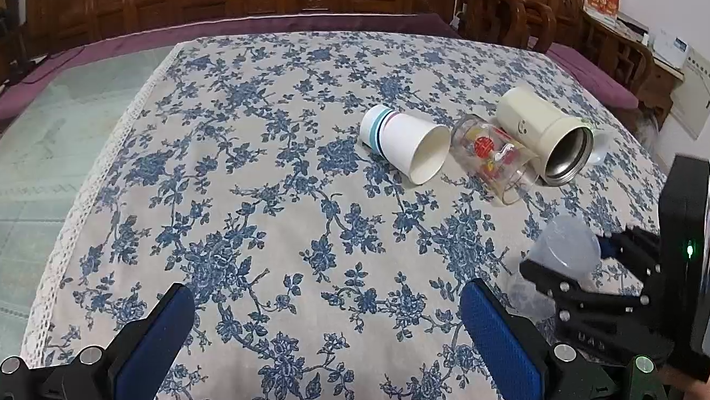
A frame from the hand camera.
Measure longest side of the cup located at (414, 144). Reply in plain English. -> close to 10.2 centimeters
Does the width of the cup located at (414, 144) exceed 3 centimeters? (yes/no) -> yes
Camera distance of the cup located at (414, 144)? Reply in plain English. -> About 31.4 centimeters from the camera.
